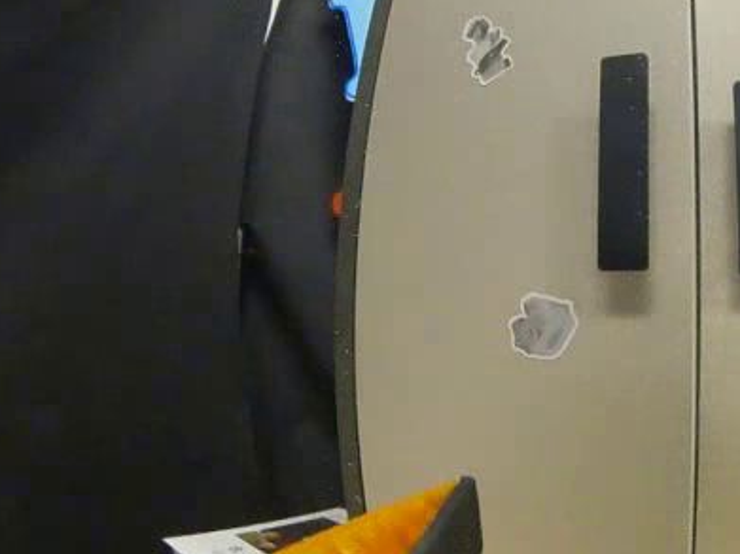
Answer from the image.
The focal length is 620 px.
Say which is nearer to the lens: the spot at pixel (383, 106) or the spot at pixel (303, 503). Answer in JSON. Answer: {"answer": "spot at pixel (383, 106)"}
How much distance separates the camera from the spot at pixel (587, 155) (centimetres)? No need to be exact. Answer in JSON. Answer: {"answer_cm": 36}
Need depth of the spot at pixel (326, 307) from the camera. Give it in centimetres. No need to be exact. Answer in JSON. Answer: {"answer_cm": 86}
